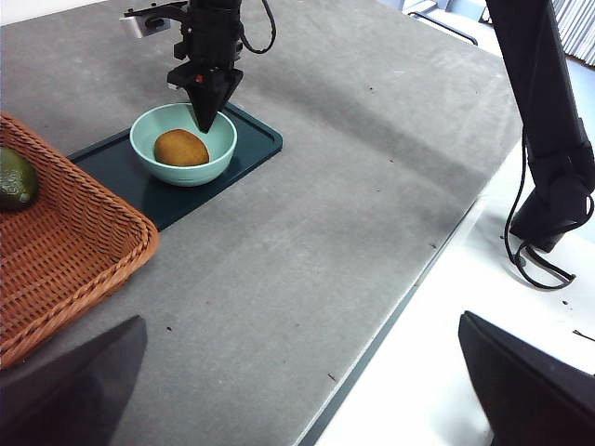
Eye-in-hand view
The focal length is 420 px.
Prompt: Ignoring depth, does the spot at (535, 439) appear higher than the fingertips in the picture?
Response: No.

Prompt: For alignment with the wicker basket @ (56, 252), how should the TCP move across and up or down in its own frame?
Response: The gripper should go 0.247 metres left and 0.103 metres down.

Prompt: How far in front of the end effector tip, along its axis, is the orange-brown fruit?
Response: It's 0.394 metres.

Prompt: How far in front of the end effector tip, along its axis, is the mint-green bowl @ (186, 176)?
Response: It's 0.369 metres.

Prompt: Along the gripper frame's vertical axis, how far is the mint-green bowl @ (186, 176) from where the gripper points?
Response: It's 0.048 metres down in the gripper's frame.

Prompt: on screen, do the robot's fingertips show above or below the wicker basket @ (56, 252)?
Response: In the image, the robot's fingertips are below the wicker basket @ (56, 252).

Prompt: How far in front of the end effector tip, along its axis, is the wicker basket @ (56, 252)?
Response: It's 0.279 metres.

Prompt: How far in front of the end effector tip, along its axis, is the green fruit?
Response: It's 0.304 metres.

